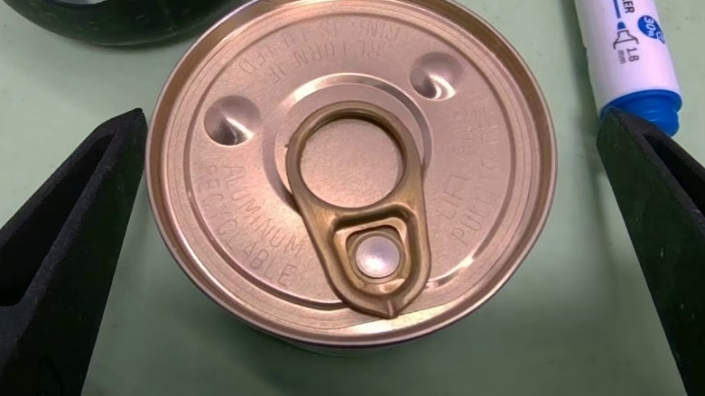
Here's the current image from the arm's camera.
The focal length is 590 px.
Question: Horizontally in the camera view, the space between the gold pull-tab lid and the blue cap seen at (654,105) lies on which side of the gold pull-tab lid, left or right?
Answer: right

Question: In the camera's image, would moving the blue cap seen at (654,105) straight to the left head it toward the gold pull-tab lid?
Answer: yes

